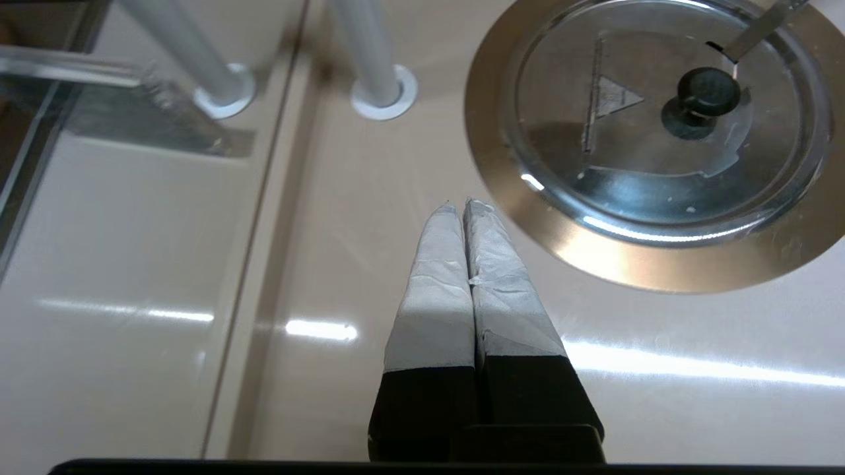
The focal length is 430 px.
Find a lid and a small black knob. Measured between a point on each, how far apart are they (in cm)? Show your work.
Lid: at (664, 183), depth ≈ 32.1 cm
Small black knob: at (708, 97), depth ≈ 31.4 cm
Difference across the image ≈ 7.0 cm
Depth difference = 32.1 - 31.4 = 0.7 cm
Total distance = √(difference across the image² + depth difference²) = √(7.0² + 0.7²) = 7.0 cm
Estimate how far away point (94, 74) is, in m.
0.285
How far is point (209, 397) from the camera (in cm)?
29.6
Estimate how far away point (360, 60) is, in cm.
31.8
